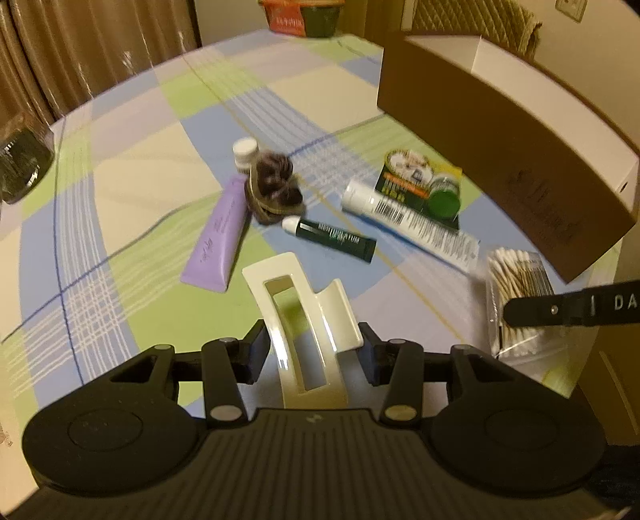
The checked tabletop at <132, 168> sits 320 millimetres from the camera.
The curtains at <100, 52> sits 865 millimetres from the camera.
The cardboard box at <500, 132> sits 235 millimetres from the camera.
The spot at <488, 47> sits 354 millimetres from the camera.
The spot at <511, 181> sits 255 millimetres from the camera.
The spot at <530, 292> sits 157 millimetres from the camera.
